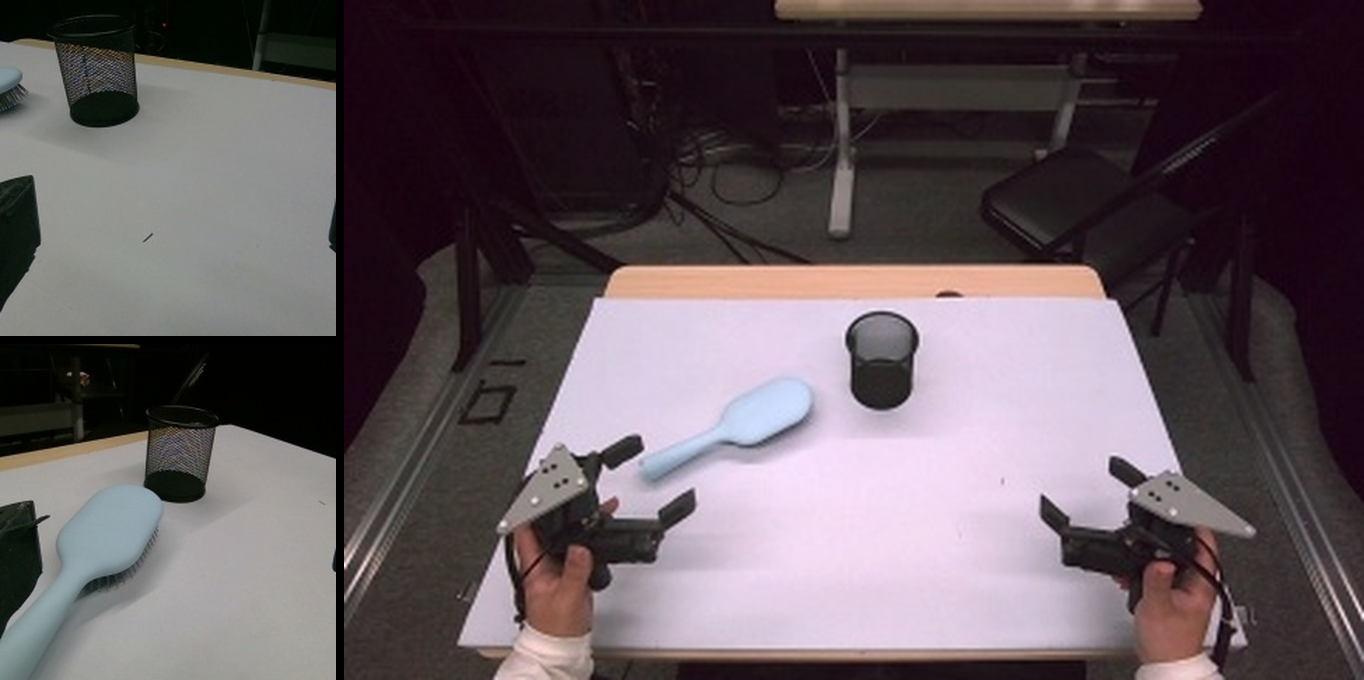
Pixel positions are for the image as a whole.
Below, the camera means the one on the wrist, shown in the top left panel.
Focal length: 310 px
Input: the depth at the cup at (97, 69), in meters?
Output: 0.298 m
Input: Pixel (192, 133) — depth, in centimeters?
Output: 32.3 cm
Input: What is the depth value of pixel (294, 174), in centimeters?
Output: 26.9 cm
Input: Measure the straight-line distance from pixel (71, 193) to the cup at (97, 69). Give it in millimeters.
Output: 129 mm
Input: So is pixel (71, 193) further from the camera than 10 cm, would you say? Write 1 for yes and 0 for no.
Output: 1
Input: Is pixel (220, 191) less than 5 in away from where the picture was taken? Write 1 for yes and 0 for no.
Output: 0
